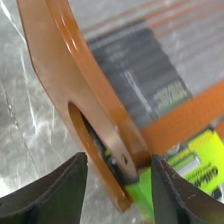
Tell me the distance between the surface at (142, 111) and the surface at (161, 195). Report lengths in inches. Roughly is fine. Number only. 6
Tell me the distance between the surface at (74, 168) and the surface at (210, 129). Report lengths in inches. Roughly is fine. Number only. 7
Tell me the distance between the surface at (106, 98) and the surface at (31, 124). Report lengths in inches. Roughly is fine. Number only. 7
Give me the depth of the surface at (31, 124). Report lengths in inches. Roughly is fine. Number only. 12
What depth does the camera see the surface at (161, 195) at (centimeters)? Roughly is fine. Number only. 9
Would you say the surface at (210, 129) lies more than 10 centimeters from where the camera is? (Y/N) Y
